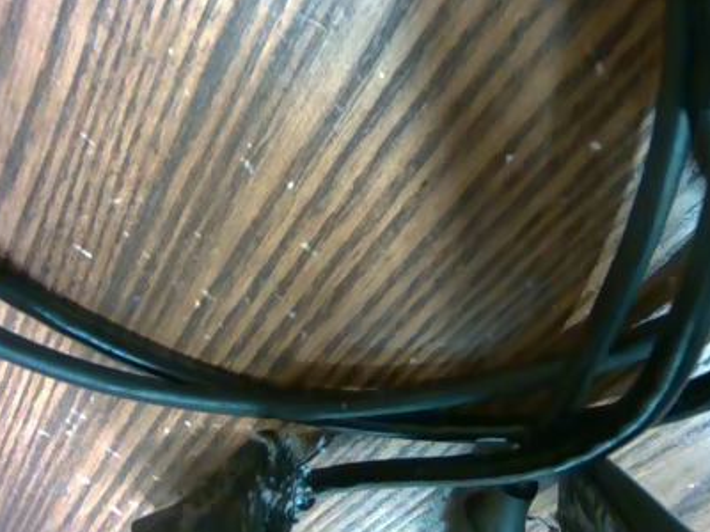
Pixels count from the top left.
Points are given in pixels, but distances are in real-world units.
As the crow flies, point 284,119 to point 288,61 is 0.8 cm.
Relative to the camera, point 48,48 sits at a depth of 8.2 cm.
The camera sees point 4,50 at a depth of 8.4 cm.
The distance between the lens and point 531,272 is 7.8 cm.
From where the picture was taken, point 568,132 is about 6.6 cm away.
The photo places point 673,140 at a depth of 5.8 cm.
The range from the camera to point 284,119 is 7.7 cm.
